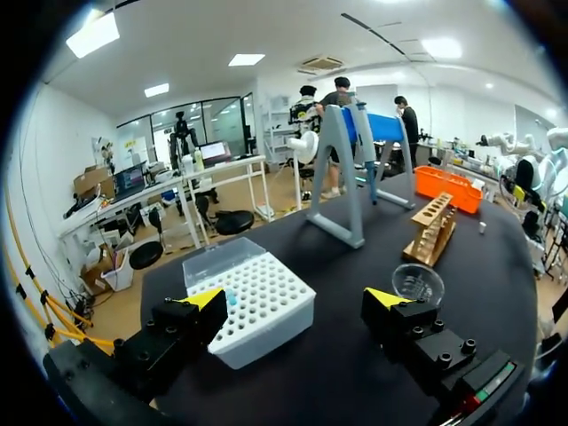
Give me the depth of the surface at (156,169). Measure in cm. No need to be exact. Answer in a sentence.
Its depth is about 303 cm.
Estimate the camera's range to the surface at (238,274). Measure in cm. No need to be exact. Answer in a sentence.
The surface at (238,274) sits about 23 cm away.
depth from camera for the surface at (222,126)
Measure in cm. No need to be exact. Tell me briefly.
496 cm from the camera.
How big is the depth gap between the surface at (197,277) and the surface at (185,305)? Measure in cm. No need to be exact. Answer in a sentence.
That's about 22 cm.
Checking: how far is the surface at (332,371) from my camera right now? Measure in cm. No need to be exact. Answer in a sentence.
It's about 16 cm away.
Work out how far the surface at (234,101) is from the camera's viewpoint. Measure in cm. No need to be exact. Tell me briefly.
Roughly 482 cm.
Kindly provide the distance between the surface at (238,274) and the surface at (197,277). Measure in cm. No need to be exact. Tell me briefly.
~12 cm
